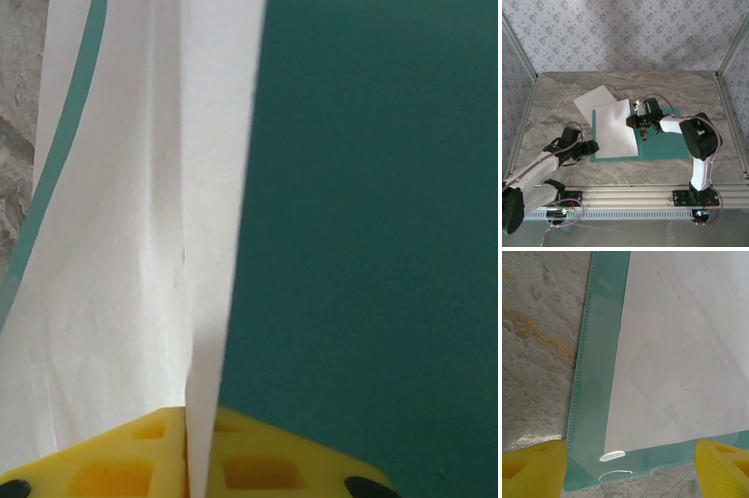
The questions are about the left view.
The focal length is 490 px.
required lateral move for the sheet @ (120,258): Left
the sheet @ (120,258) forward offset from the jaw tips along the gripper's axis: 10.0 cm
